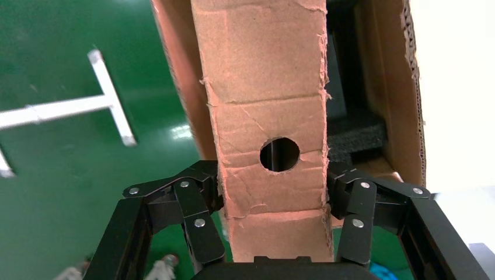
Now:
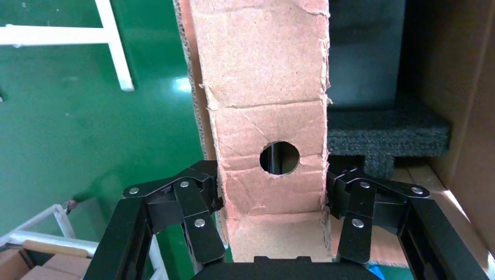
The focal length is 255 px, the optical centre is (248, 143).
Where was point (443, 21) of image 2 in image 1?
[360, 51]
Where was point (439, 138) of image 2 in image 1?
[377, 133]
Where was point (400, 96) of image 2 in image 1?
[351, 108]
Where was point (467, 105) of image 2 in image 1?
[387, 105]
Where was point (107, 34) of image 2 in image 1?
[108, 99]
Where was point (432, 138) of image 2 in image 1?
[372, 134]
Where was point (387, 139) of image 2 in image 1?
[341, 141]
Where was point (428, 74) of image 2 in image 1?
[364, 88]
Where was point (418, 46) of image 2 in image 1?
[353, 69]
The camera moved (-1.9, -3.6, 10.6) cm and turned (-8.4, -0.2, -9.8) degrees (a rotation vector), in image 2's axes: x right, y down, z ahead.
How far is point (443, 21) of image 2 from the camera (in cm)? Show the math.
In image 1: (360, 51)
Lens distortion: small
Without the rotation = (360, 51) rotated by (8.4, 0.2, 9.8) degrees = (386, 29)
Disparity in x = 386 − 443 = -57 px
Pixels from centre = 386 − 248 = 138 px
Depth = (focal length × move right − pixels from centre × move ahead) ÷ disparity = (255 × (-1.9) − 138 × 10.6) ÷ (-57) = (-484.5 − 1462.8) ÷ (-57) = -1947.3 ÷ (-57) = 34.2 cm
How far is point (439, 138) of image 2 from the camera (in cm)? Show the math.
In image 1: (377, 133)
Lens distortion: small
Without the rotation = (377, 133) rotated by (8.4, 0.2, 9.8) degrees = (382, 118)
Disparity in x = 382 − 439 = -57 px
Pixels from centre = 382 − 248 = 134 px
Depth = (focal length × move right − pixels from centre × move ahead) ÷ disparity = (255 × (-1.9) − 134 × 10.6) ÷ (-57) = (-484.5 − 1420.4) ÷ (-57) = -1904.9 ÷ (-57) = 33.4 cm
